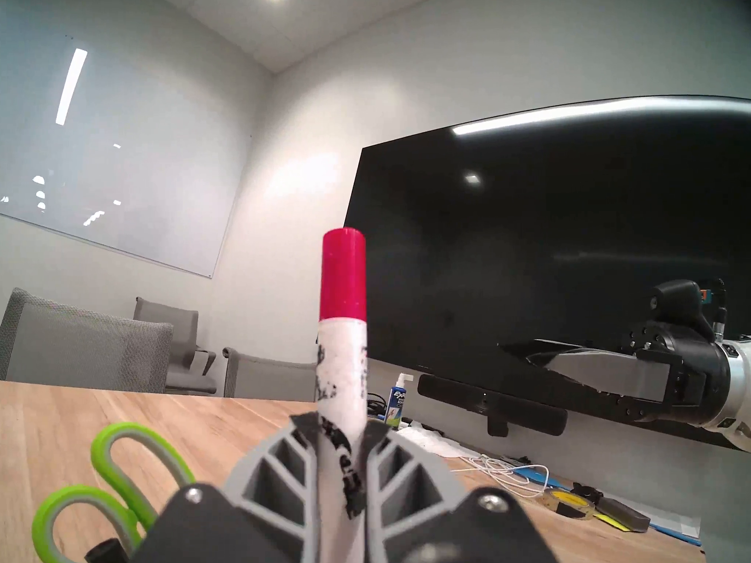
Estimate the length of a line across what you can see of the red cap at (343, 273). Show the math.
Physical size ≈ 1.5 cm
Edges: (321, 273), (365, 274)
Apparent size = √((365 − 321)² + (274 − 273)²) = 44 px
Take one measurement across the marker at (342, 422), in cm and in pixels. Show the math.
Physical size ≈ 1.5 cm
Edges: (320, 422), (365, 423)
Apparent size = √((365 − 320)² + (423 − 422)²) = 45 px
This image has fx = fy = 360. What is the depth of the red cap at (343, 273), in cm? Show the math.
Distance from the camera = focal length × physical size / apparent size = 360 × 1.5 / 44 = 12.3 cm
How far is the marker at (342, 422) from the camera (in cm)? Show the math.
Distance from the camera = focal length × physical size / apparent size = 360 × 1.5 / 45 = 12.0 cm
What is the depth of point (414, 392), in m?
1.380
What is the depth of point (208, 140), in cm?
248.4
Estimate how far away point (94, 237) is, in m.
2.068
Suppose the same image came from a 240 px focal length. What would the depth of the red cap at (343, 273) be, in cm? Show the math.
Distance from the camera = focal length × physical size / apparent size = 240 × 1.5 / 44 = 8.2 cm
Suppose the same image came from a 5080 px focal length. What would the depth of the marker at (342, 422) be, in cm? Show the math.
Distance from the camera = focal length × physical size / apparent size = 5080 × 1.5 / 45 = 169.3 cm
